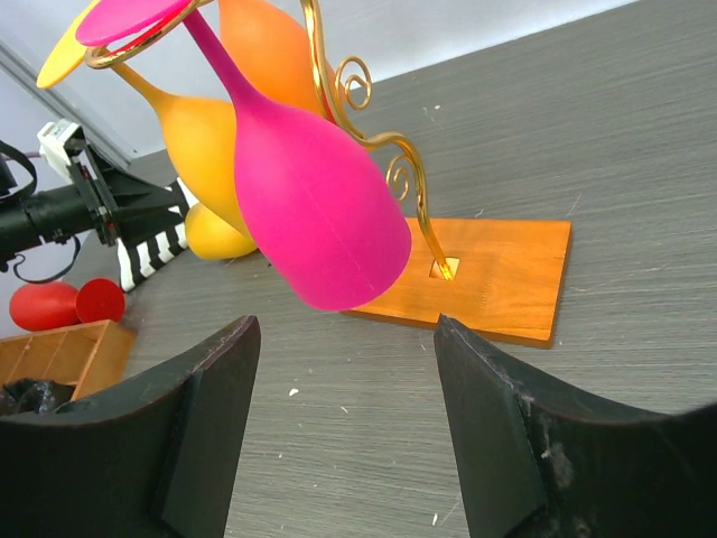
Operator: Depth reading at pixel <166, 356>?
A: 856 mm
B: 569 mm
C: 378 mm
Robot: B
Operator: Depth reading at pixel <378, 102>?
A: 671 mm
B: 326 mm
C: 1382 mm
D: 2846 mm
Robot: A
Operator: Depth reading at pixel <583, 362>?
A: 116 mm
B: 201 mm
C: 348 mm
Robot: C
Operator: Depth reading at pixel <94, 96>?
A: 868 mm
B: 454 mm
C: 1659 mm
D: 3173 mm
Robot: A
